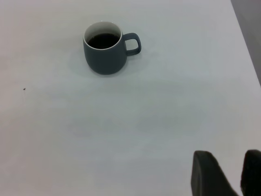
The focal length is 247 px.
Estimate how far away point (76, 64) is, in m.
0.591
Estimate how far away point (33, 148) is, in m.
0.491
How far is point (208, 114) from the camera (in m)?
0.519
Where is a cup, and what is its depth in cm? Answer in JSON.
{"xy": [105, 54], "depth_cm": 51.5}
